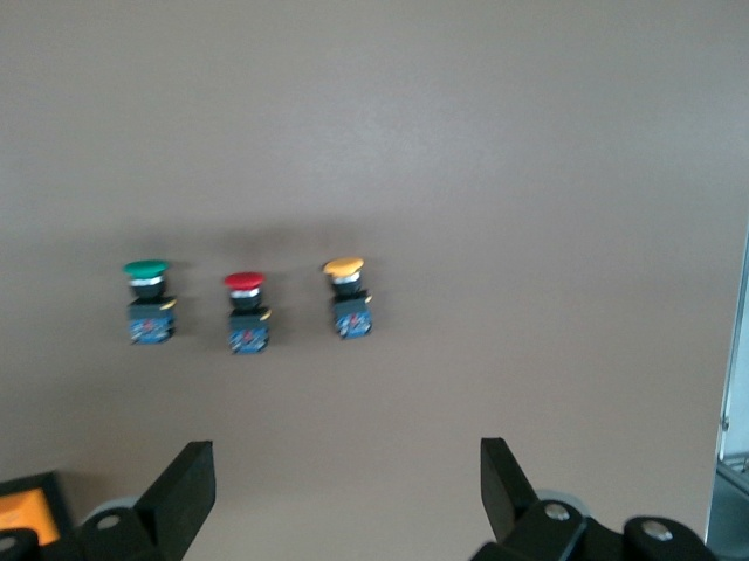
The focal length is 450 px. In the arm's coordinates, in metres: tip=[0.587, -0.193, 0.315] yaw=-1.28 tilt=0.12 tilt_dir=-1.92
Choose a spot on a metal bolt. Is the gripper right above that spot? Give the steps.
Metal bolt: pixel (653, 528)
Where the gripper would land: (333, 286)
Gap right in the image ≈ 0.062 m
Gap up in the image ≈ 0.019 m (as if seen from straight overhead; perspective puts the point's pixel below the landing spot)
Image right, in the arm's axes = (cos(yaw), sin(yaw)) = (cos(-1.28), sin(-1.28)) = (0.287, -0.958)
Image up, in the arm's axes = (-sin(yaw), cos(yaw)) = (0.958, 0.287)
Move = gap right × image right + gap up × image up = 0.062 × (0.287, -0.958) + 0.019 × (0.958, 0.287) = (0.036, -0.054) m
New position = tip + move = (0.587, -0.193) + (0.036, -0.054) = (0.623, -0.247) m
Length of the move = √(0.036² + (-0.054)²) = 0.065 m
Lined up (within 0.02 m)? 0.065 ≥ 0.02, so no
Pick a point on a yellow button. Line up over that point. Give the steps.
Yellow button: pixel (346, 265)
Where the gripper would land: (333, 286)
Gap right in the image ≈ 0.014 m
Gap up in the image ≈ 0.021 m
Image right, in the arm's axes = (cos(yaw), sin(yaw)) = (cos(-1.28), sin(-1.28)) = (0.287, -0.958)
Image up, in the arm's axes = (-sin(yaw), cos(yaw)) = (0.958, 0.287)
Move = gap right × image right + gap up × image up = 0.014 × (0.287, -0.958) + 0.021 × (0.958, 0.287) = (0.024, -0.007) m
New position = tip + move = (0.587, -0.193) + (0.024, -0.007) = (0.611, -0.200) m
Length of the move = √(0.024² + (-0.007)²) = 0.025 m
Lined up before moving (within 0.02 m)? 0.025 ≥ 0.02, so no
